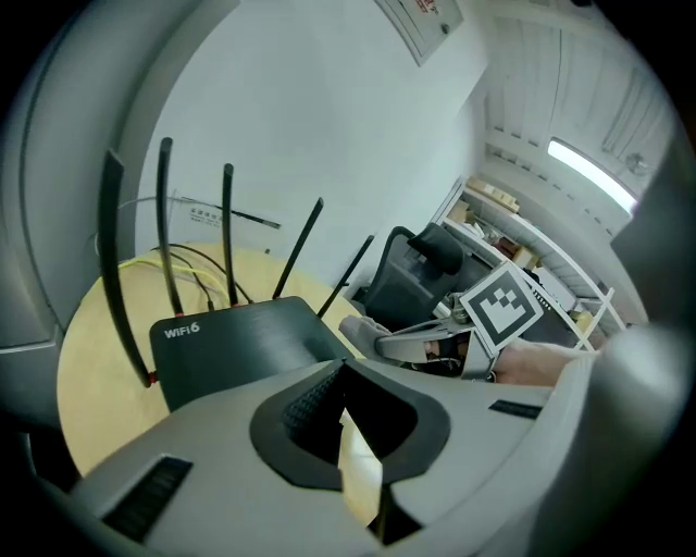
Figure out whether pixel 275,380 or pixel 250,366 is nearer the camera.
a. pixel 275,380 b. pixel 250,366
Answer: a. pixel 275,380
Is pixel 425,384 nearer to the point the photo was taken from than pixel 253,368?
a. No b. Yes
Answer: b. Yes
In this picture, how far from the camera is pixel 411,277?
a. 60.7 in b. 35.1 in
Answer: b. 35.1 in
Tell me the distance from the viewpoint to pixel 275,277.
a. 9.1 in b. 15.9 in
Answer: b. 15.9 in
